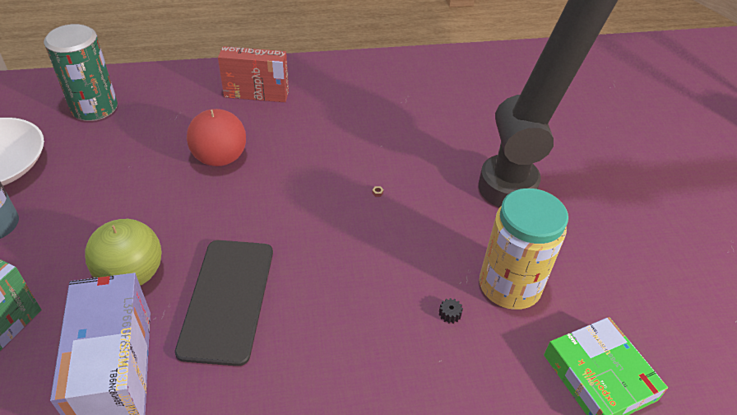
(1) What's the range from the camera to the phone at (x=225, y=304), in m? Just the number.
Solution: 0.689
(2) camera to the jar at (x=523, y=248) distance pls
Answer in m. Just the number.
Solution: 0.628
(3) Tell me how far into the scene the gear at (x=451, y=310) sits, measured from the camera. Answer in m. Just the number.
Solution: 0.688
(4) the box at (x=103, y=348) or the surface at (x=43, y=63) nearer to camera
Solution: box at (x=103, y=348)
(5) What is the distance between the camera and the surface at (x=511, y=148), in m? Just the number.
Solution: 0.743
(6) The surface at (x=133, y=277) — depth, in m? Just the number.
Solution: 0.629
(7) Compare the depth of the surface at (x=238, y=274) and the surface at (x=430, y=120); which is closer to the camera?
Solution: surface at (x=238, y=274)
